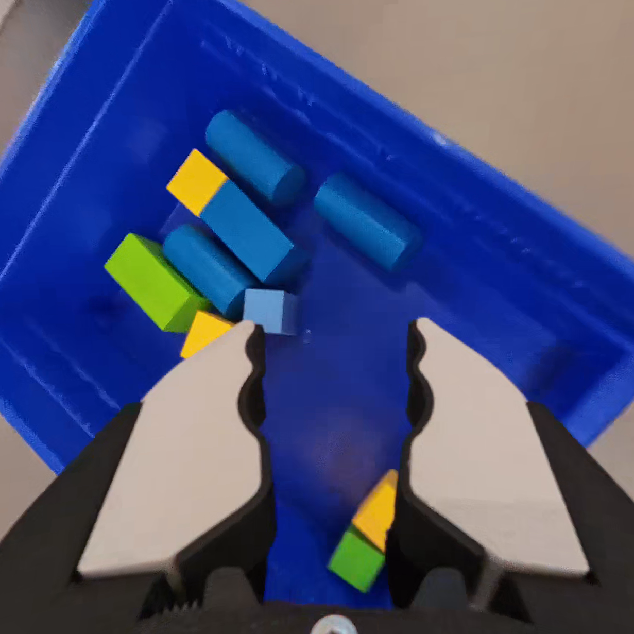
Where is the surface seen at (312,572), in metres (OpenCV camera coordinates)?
(-0.002, 0.142, 0.217)

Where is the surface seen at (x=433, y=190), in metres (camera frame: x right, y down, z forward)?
(0.052, -0.054, 0.186)

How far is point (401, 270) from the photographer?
9.93 inches

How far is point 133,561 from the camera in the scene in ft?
0.196

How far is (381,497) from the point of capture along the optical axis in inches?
8.41

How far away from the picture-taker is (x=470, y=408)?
86 mm

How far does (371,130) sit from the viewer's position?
182 millimetres

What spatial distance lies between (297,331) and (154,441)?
0.188 meters

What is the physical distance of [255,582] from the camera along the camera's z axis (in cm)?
19.2

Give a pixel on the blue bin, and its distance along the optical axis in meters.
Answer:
[542, 245], 0.158 meters

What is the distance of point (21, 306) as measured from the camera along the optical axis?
26.2cm

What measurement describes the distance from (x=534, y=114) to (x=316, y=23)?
0.496 feet

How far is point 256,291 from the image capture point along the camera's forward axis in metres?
0.250

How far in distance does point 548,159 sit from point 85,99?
9.68 inches

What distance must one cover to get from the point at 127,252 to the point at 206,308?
58 millimetres
